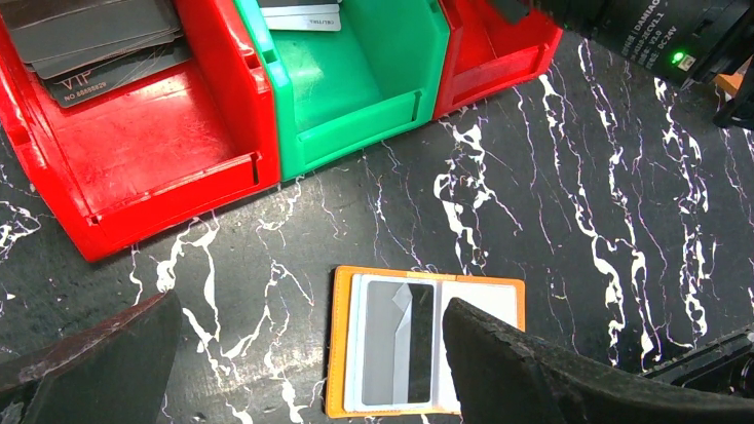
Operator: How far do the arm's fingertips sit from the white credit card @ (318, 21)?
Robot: 24.2 centimetres
